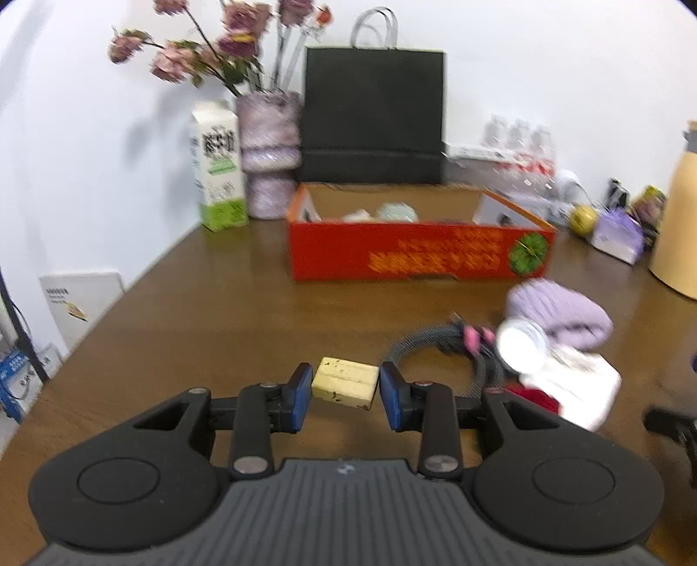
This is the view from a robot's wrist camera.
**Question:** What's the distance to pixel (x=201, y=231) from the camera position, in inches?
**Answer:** 21.4

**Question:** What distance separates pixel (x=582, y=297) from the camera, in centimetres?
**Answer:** 24.2

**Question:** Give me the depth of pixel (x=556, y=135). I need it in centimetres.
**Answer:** 60.5

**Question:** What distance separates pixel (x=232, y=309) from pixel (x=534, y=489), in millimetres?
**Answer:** 313

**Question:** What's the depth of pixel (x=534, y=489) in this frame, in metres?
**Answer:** 0.046

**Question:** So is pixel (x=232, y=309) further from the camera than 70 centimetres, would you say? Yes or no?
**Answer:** No.

